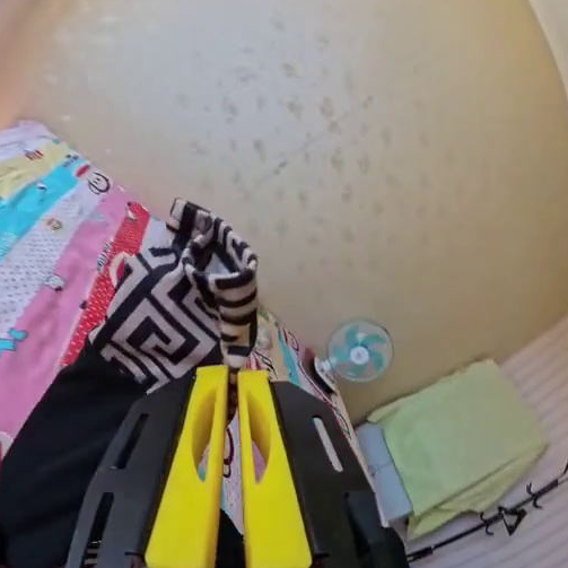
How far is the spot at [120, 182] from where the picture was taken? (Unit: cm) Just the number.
138
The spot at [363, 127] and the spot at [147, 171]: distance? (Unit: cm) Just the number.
102
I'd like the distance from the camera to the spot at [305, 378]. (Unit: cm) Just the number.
167
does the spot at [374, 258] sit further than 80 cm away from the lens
Yes
